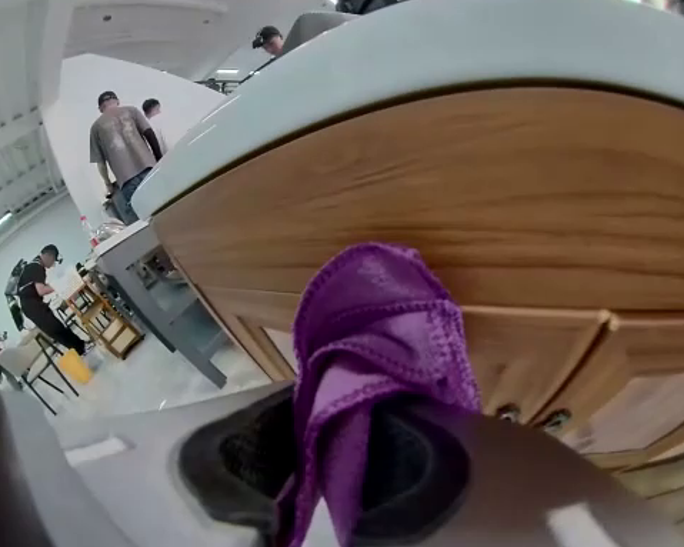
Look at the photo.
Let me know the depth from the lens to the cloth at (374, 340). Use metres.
around 0.09 metres
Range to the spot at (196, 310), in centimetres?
around 114 centimetres
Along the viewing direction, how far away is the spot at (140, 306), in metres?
around 0.60 metres
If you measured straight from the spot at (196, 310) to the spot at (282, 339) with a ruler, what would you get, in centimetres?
around 125 centimetres
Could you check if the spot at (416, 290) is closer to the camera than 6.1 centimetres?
no
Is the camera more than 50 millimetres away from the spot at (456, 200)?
yes
